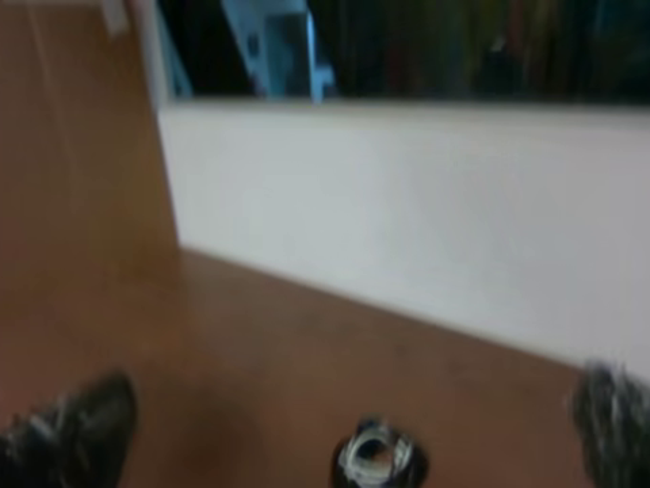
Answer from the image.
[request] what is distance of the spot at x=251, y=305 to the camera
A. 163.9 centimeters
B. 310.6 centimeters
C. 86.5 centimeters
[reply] C. 86.5 centimeters
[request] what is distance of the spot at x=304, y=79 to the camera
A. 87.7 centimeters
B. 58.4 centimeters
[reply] A. 87.7 centimeters
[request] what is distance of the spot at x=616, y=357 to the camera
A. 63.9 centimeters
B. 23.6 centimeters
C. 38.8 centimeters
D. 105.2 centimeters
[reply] A. 63.9 centimeters
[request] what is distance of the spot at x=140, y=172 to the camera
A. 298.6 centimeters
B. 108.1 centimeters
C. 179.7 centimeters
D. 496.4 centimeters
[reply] B. 108.1 centimeters
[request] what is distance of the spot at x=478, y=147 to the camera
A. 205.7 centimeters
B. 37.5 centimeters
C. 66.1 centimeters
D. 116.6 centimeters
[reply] C. 66.1 centimeters
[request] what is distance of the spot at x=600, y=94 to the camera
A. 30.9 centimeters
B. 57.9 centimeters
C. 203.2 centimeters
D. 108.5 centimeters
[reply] B. 57.9 centimeters
